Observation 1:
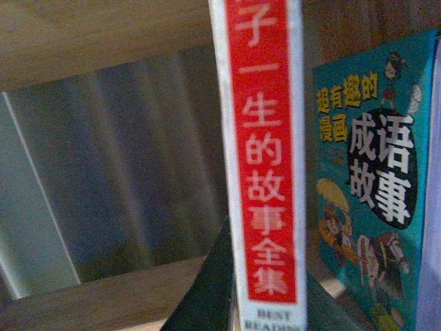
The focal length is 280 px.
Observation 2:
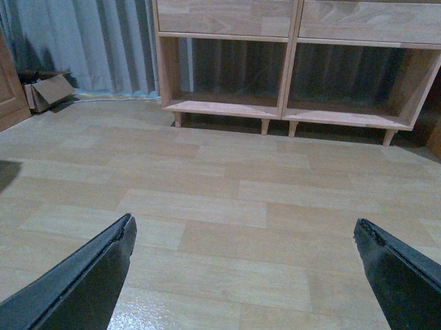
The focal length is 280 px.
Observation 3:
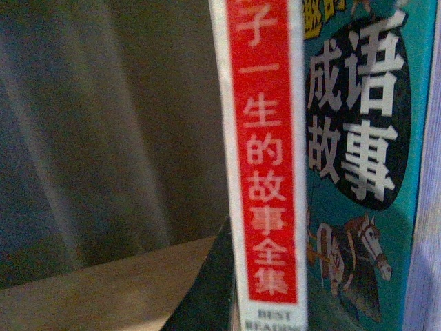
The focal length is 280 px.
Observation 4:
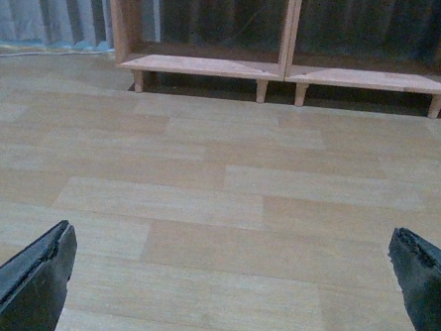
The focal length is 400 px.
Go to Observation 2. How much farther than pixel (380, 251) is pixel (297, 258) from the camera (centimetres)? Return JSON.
{"result_cm": 65.4}
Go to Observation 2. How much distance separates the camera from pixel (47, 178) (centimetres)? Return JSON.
{"result_cm": 102.8}
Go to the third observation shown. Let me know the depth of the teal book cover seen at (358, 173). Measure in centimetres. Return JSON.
{"result_cm": 13.6}
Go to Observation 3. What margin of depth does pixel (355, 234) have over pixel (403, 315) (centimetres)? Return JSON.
{"result_cm": 2.4}
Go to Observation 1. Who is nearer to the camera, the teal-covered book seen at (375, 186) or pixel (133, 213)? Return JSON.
{"result": "teal-covered book seen at (375, 186)"}
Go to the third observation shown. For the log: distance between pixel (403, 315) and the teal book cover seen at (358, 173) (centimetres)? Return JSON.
{"result_cm": 6.5}
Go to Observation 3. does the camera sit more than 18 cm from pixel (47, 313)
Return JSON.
{"result": true}
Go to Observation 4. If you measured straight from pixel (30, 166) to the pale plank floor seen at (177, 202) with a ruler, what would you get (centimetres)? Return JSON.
{"result_cm": 41.9}
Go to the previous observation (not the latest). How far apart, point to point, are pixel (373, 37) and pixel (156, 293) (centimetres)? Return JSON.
{"result_cm": 32.5}
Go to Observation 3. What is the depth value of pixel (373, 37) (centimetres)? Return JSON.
{"result_cm": 11.4}
